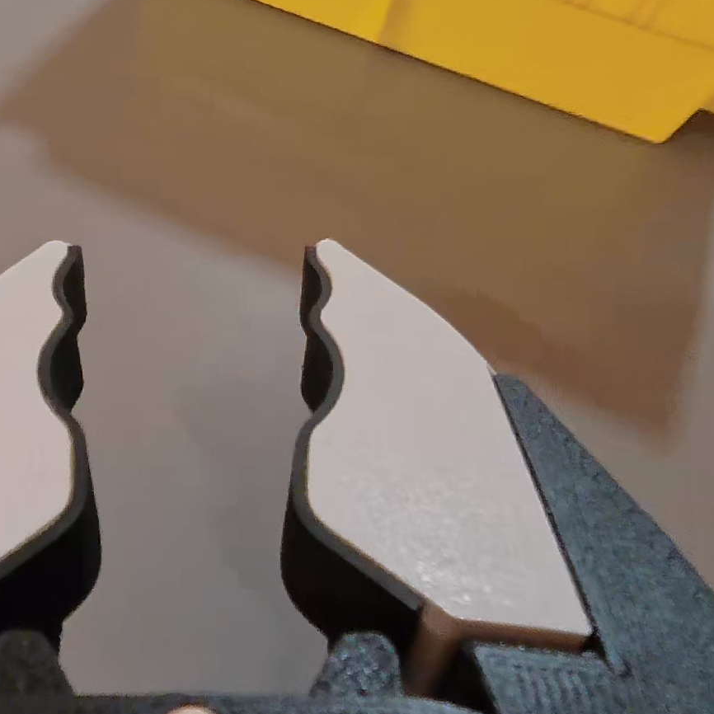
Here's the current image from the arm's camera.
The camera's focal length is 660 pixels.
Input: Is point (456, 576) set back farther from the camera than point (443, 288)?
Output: No.
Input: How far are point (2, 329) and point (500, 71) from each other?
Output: About 28.0 cm.
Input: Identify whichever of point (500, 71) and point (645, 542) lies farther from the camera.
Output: Point (500, 71).
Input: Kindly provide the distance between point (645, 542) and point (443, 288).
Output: About 19.0 cm.
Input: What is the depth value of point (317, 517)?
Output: About 7.5 cm.
